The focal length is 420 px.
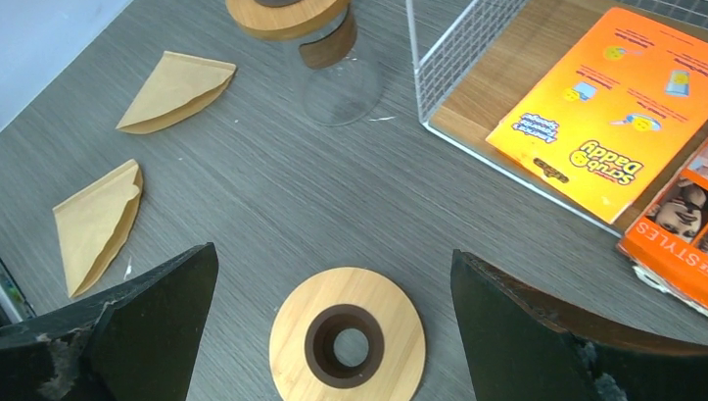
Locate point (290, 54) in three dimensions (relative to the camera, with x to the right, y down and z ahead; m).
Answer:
(-0.052, -0.118, 0.342)

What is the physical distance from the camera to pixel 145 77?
51.5 centimetres

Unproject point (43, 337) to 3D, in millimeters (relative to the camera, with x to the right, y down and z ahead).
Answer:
(-51, 23, 67)

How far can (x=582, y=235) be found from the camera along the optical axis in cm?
32.9

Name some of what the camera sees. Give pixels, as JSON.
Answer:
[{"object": "flat wooden ring", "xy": [349, 348]}]

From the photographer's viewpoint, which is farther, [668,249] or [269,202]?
[269,202]

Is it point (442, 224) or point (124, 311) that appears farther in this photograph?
point (442, 224)

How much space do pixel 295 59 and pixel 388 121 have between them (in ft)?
0.363

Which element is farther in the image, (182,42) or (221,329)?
(182,42)

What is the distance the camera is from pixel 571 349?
0.242 ft

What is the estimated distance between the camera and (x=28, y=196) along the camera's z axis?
0.485 m

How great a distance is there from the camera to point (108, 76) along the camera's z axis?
1.747ft

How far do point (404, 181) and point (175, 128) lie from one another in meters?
0.270

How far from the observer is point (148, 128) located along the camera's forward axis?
47.1 centimetres

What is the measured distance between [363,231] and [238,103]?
8.31 inches

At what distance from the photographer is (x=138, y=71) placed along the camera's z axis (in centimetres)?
52.2

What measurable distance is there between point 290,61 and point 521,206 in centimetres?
22.4

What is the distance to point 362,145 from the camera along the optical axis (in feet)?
1.331
